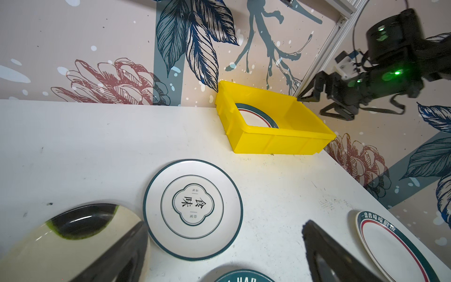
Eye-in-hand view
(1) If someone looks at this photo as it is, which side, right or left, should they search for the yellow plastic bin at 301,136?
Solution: right
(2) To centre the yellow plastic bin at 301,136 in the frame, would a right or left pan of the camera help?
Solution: right
